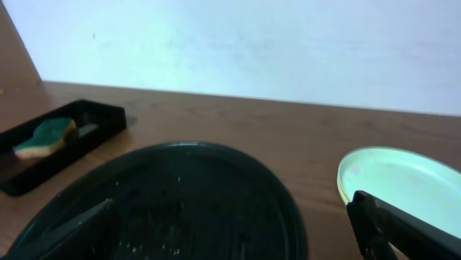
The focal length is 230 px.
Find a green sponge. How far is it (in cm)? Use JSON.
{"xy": [47, 141], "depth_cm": 47.1}
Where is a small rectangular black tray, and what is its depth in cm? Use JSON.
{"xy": [24, 173], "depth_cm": 37.8}
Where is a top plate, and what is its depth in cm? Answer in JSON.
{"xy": [400, 176], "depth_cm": 35.7}
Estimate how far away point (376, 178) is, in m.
0.356
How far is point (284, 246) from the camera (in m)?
0.282
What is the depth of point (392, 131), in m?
0.477
